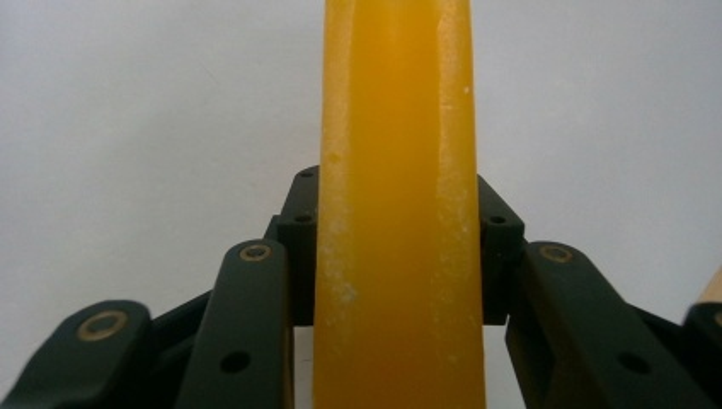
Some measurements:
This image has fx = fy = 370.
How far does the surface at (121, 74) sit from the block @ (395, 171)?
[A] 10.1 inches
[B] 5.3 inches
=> [B]
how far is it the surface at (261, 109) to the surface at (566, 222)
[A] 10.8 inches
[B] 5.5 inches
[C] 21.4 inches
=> [B]
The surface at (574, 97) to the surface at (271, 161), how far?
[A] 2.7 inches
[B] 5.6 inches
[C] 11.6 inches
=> [B]
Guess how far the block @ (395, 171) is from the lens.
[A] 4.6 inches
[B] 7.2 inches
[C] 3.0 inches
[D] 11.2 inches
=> [C]
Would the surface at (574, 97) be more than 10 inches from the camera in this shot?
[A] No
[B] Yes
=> [A]
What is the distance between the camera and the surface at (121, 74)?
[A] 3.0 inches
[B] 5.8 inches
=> [B]
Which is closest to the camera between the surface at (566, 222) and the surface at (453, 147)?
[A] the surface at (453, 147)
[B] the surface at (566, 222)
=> [A]
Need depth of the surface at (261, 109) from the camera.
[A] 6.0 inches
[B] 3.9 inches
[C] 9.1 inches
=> [A]
